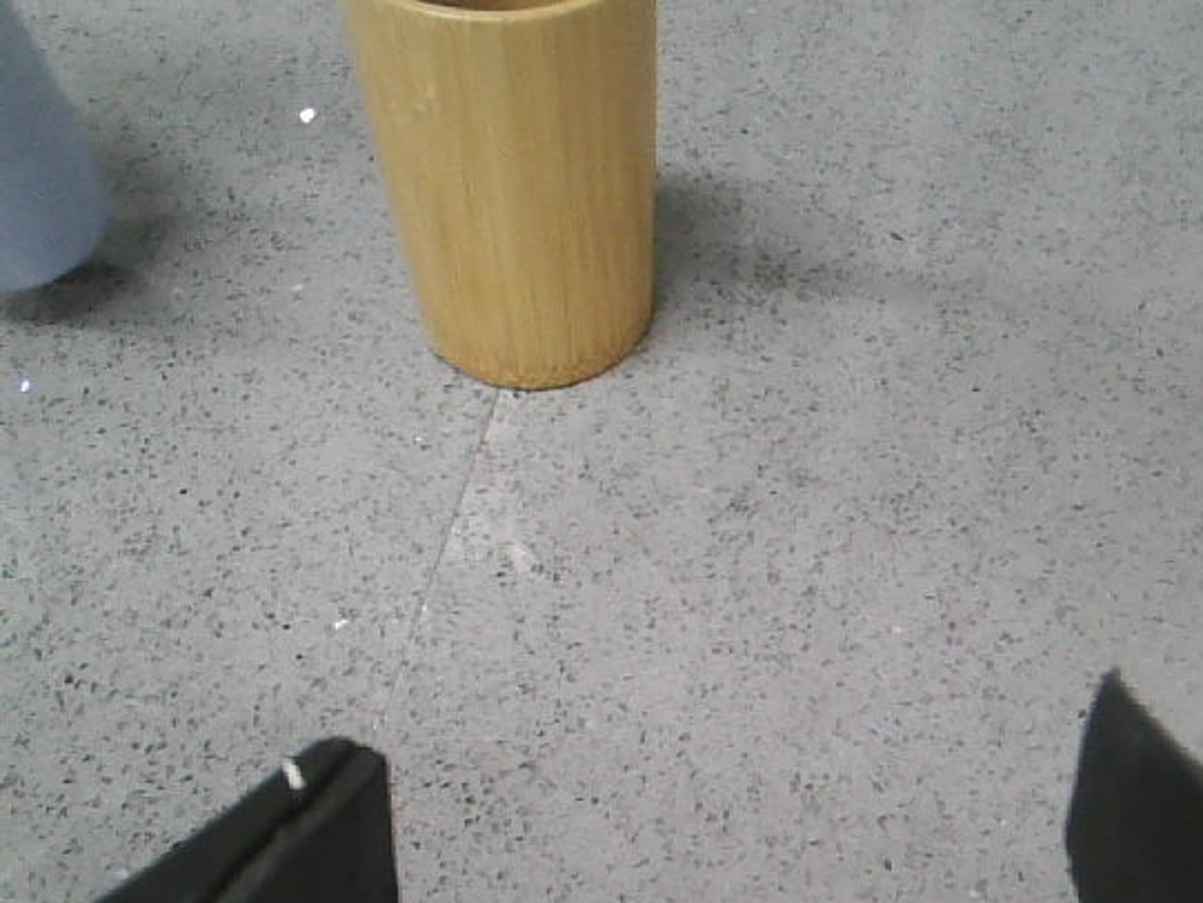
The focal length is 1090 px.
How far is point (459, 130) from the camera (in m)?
0.27
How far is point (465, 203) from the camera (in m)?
0.29
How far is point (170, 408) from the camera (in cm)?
34.9
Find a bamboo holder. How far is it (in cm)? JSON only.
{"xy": [512, 110], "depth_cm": 26.9}
